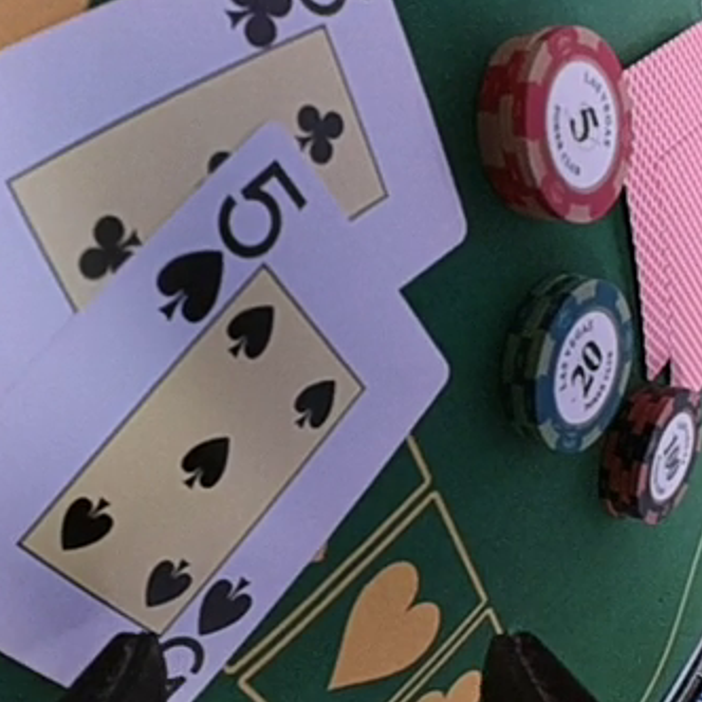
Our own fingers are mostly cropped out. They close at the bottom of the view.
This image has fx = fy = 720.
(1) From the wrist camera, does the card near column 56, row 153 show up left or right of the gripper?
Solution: Left!
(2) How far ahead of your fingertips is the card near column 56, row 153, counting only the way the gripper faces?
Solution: The card near column 56, row 153: 1.0 in.
